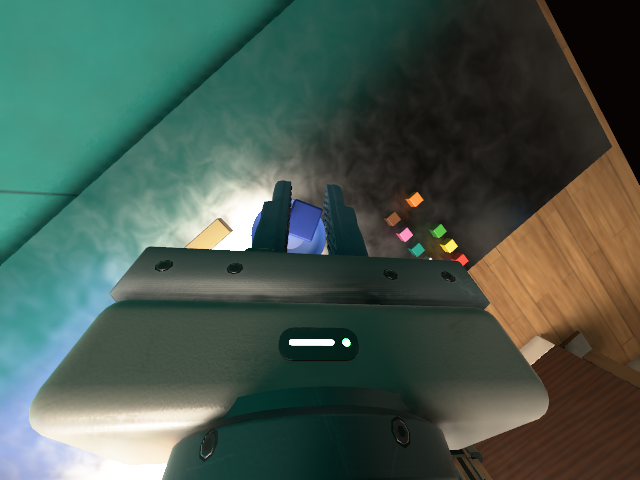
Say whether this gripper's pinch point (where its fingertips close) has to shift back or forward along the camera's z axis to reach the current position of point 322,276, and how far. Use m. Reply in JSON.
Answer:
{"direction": "back", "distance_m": 0.089}

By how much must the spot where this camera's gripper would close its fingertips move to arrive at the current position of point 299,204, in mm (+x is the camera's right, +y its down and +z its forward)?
(-6, 7, -1)

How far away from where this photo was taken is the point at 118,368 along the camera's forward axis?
46mm

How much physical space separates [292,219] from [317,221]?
0.018 metres

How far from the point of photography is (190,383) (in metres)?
0.045

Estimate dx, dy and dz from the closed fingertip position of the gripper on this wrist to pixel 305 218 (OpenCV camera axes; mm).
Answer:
(-2, 16, 1)

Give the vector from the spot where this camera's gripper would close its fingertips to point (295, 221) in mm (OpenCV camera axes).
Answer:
(-9, 19, 0)

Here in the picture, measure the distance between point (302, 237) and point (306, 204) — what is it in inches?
0.93

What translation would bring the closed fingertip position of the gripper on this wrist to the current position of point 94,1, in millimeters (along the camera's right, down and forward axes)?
(-269, -262, 118)

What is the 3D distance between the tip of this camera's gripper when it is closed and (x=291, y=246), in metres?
0.380

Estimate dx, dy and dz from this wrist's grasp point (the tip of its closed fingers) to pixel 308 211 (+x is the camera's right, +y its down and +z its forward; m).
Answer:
(0.000, 0.011, 0.000)

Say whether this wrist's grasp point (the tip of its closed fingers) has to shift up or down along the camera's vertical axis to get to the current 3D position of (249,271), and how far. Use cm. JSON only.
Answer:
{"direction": "down", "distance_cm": 4.1}

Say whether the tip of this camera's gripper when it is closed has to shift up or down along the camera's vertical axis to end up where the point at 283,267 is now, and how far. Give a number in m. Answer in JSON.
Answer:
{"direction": "down", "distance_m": 0.041}

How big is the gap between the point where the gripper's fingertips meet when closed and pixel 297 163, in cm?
38.4

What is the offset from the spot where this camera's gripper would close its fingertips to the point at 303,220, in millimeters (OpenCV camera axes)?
(-3, 18, 1)

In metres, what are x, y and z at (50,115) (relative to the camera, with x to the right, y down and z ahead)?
(-0.413, -0.191, 0.346)

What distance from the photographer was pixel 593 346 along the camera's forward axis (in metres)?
1.878

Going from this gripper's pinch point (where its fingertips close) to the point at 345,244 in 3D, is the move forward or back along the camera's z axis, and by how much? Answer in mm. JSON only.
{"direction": "back", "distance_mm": 56}

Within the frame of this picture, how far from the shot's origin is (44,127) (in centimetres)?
35.4
